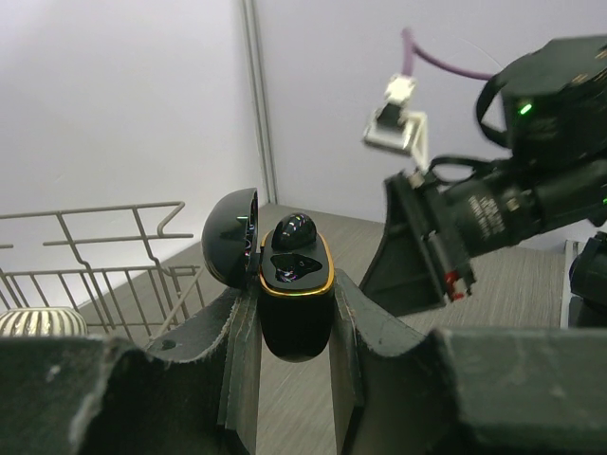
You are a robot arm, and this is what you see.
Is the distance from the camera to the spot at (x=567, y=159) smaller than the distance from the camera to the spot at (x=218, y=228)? No
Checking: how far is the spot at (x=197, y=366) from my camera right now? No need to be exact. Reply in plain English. Somewhere near 5 cm.
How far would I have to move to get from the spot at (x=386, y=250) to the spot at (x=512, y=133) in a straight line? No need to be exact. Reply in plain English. They're about 11 cm apart.
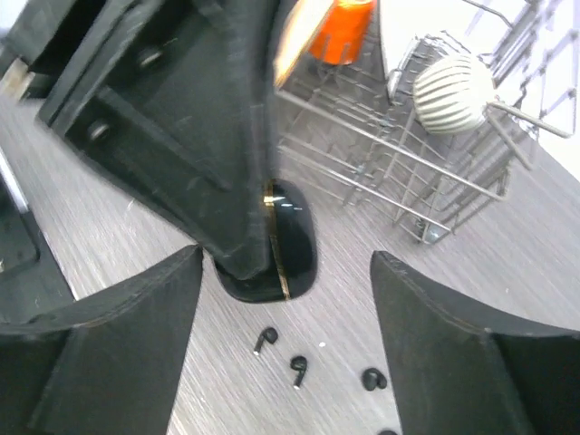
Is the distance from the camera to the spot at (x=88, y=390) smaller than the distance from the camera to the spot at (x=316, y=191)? Yes
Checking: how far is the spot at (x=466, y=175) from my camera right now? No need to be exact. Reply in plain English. Somewhere near 53 cm.
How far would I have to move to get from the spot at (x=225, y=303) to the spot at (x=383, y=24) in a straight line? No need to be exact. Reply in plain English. They're about 37 cm apart.
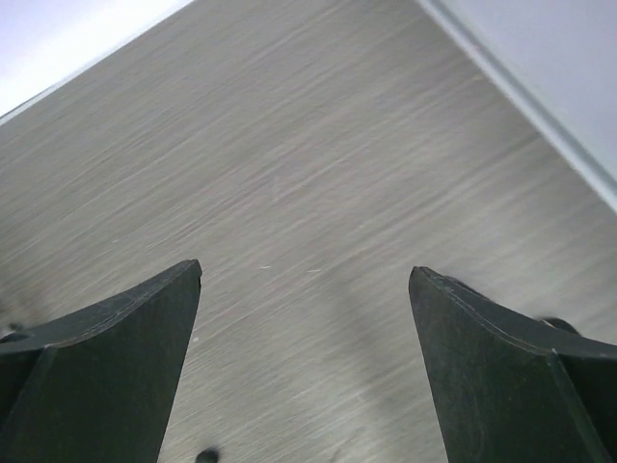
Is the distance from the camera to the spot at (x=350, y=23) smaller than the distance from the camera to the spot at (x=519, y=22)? No
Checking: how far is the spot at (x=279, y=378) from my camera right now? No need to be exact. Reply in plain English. Somewhere near 33 cm.
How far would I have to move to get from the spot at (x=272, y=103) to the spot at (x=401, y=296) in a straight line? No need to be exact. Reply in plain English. They're about 25 cm apart.
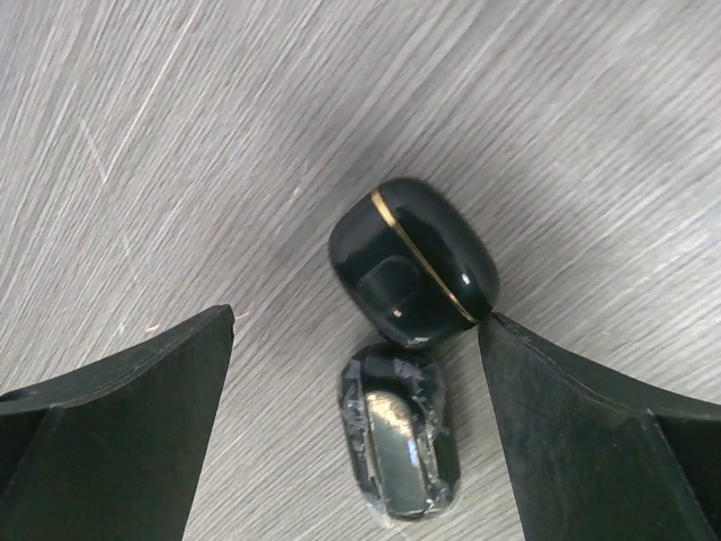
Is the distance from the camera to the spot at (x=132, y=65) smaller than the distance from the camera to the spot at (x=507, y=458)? No
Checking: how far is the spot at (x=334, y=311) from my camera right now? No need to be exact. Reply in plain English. Somewhere near 17 cm.
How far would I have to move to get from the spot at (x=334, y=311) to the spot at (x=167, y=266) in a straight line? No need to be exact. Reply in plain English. They're about 8 cm apart.
